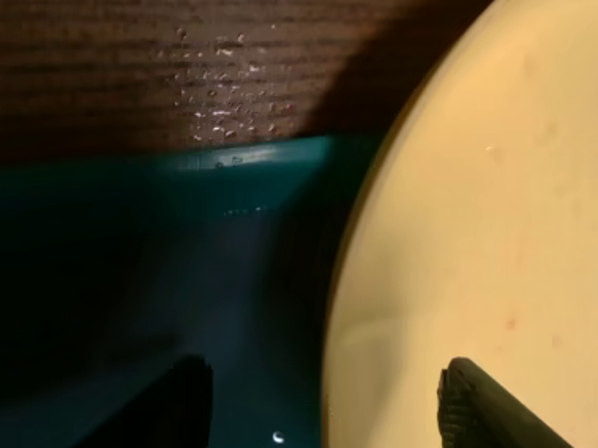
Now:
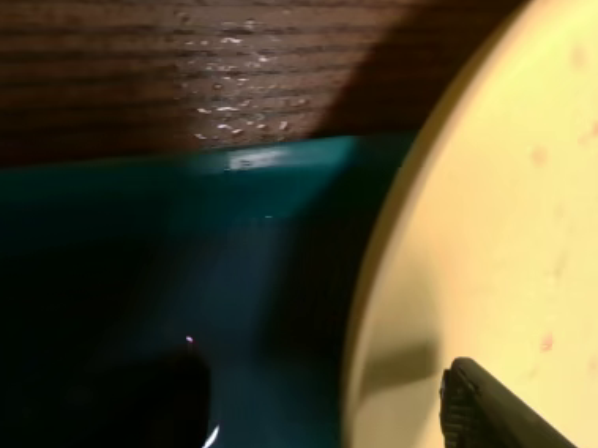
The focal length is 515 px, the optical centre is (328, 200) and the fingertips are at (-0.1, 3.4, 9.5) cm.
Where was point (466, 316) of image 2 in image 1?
[434, 297]
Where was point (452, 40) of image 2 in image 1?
[418, 50]
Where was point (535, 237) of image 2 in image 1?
[498, 228]
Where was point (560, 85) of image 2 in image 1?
[515, 91]
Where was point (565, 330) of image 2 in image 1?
[528, 310]
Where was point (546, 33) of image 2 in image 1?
[500, 43]
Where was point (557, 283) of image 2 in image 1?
[519, 267]
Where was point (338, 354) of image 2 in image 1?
[319, 334]
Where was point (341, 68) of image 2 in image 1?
[322, 76]
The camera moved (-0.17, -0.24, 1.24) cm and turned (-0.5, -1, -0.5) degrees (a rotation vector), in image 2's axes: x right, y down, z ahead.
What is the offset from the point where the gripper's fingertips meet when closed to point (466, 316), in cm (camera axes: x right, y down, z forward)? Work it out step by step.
In image 1: (434, 297)
Lens distortion: small
Without the rotation = (434, 297) rotated by (0.5, 1, 0.5) degrees = (442, 294)
Disparity in x = 442 − 466 = -24 px
Pixels from centre = 442 − 328 = 114 px
Depth = (focal length × move right − pixels from centre × move ahead) / disparity = (515 × (-0.17) − 114 × 1.24) / (-24) = (-87.55 − 141.36) / (-24) = -228.91 / (-24) = 9.5 cm
Right of the camera = (x − centre x) × depth / focal length = (466 − 328) × 9.5 / 515 = 2.5 cm
Down from the camera = (y − centre y) × depth / focal length = (316 − 200) × 9.5 / 515 = 2.1 cm
Offset = (right, down, depth) − fingertips = (2.5, 2.1, 9.5) − (-0.1, 3.4, 9.5) = (2.6, -1.3, 0.0) cm
Between the fingers? maybe
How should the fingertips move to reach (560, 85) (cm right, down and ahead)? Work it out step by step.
In image 1: (515, 91)
Lens distortion: small
Without the rotation = (515, 91) rotated by (0.5, 1, 0.5) degrees = (527, 87)
Disparity in x = 527 − 560 = -33 px
Pixels from centre = 527 − 328 = 199 px
Depth = (focal length × move right − pixels from centre × move ahead) / disparity = (515 × (-0.17) − 199 × 1.24) / (-33) = (-87.55 − 246.76) / (-33) = -334.31 / (-33) = 10.1 cm
Right of the camera = (x − centre x) × depth / focal length = (560 − 328) × 10.1 / 515 = 4.5 cm
Down from the camera = (y − centre y) × depth / focal length = (85 − 200) × 10.1 / 515 = -2.3 cm
Offset = (right, down, depth) − fingertips = (4.5, -2.3, 10.1) − (-0.1, 3.4, 9.5) = (4.6, -5.7, 0.6) cm
Between the fingers? no
